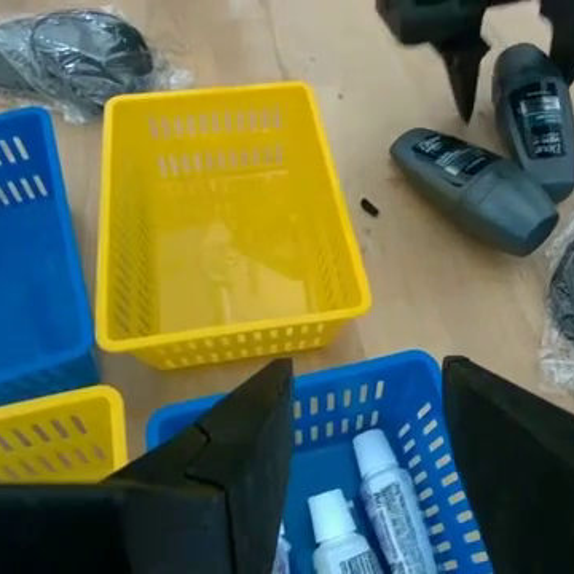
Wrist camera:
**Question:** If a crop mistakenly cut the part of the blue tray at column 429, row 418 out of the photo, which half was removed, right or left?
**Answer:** right

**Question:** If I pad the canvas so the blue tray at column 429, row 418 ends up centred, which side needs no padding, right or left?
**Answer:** left

